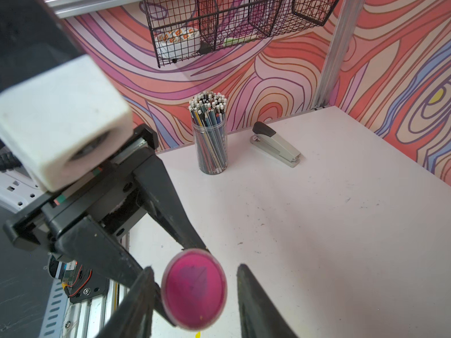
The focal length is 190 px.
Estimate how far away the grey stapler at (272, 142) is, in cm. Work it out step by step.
Real size: about 14.6 cm
Edges: (252, 130), (299, 158)
Size in the image = sqrt((299 - 252)^2 + (158 - 130)^2) = 55 px
Distance from the camera = focal length * real size / size in the image = 190 * 14.6 / 55 = 50.4 cm
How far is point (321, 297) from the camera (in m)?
0.320
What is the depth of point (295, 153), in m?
0.494
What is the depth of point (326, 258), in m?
0.356
